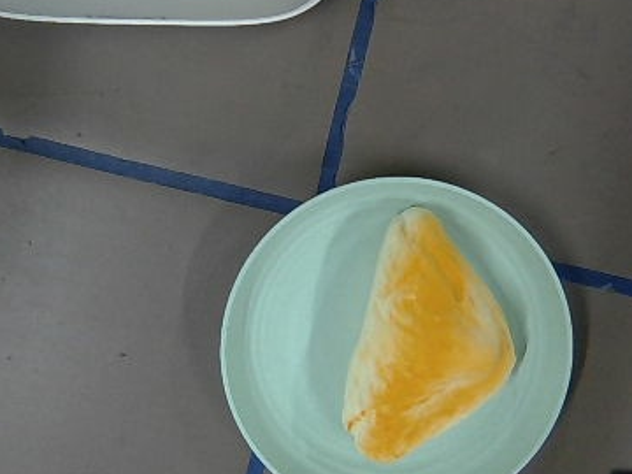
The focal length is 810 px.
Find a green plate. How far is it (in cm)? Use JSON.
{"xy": [301, 290], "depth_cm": 47.3}
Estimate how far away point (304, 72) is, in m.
0.470
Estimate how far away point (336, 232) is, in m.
0.469
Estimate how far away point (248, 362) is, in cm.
47.2
